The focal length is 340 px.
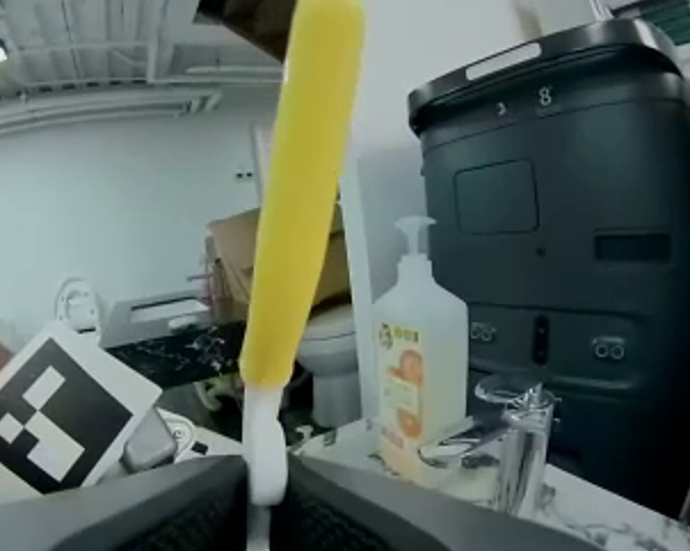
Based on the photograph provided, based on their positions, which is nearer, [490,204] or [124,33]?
[490,204]

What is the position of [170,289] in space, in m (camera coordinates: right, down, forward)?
(-1.745, 0.130, 3.167)

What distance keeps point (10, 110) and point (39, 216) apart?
1043mm

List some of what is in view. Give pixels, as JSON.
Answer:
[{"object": "brush", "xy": [300, 156]}]

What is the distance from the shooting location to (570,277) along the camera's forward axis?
549mm

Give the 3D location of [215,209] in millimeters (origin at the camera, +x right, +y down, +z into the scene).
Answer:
(-1319, -706, 3380)

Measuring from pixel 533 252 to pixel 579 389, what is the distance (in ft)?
0.81

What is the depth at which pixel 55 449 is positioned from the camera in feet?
0.31

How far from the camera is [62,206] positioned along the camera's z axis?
259.8 cm

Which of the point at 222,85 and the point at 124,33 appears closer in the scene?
the point at 124,33

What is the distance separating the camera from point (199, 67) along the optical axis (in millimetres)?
2561

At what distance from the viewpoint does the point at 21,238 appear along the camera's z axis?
7.852 feet

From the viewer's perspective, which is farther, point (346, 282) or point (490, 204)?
point (346, 282)

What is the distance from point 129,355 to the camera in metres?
0.77

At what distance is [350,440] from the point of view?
0.44 m

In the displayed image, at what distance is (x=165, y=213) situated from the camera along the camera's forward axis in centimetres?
312.2

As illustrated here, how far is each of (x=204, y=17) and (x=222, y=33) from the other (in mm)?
201

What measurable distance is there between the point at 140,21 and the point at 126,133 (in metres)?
1.24
